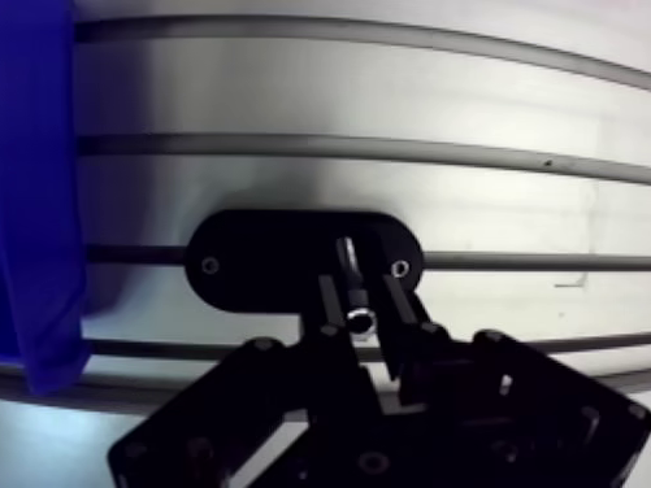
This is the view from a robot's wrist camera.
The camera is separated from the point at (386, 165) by 21 cm.
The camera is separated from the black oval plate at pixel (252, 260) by 21 cm.
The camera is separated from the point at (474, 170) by 22 cm.
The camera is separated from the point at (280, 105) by 20 cm.
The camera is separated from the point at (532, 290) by 24 cm.
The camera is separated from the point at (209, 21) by 19 cm.
